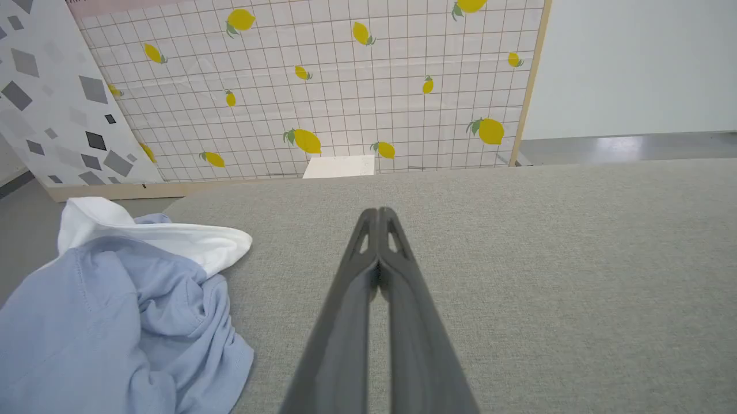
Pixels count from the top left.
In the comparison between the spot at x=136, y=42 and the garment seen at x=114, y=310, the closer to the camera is the garment seen at x=114, y=310.
